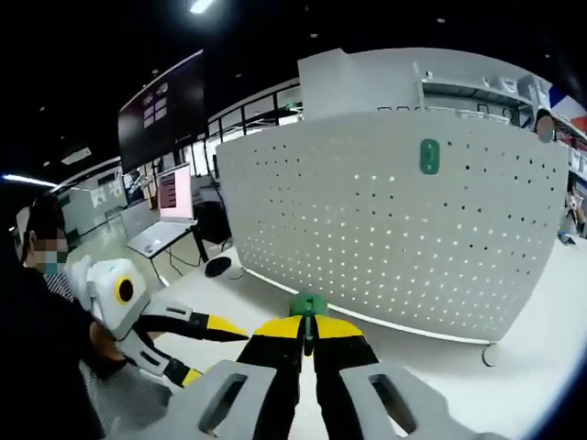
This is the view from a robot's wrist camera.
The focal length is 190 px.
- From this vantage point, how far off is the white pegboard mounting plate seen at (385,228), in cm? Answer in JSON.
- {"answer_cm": 26.6}
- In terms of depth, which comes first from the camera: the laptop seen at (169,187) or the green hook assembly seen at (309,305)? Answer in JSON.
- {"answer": "green hook assembly"}
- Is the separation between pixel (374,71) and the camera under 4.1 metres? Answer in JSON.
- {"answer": true}
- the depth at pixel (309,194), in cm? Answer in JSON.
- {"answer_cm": 32.5}
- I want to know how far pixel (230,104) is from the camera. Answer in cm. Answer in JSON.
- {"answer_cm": 389.4}
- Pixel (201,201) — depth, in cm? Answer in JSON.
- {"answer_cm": 284.0}
